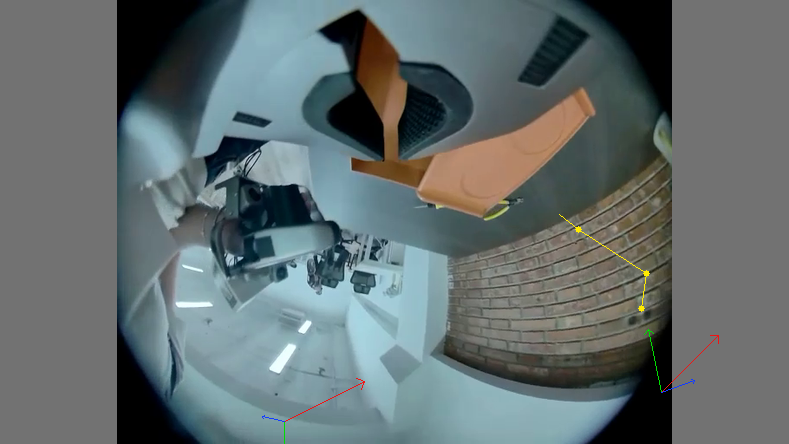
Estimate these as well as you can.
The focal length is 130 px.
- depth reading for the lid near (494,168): 145 mm
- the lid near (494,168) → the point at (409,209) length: 255 mm
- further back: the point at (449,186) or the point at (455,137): the point at (449,186)
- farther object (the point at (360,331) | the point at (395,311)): the point at (360,331)
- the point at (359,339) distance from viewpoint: 2231 mm
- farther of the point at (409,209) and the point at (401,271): the point at (401,271)
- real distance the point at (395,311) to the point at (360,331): 1617 mm
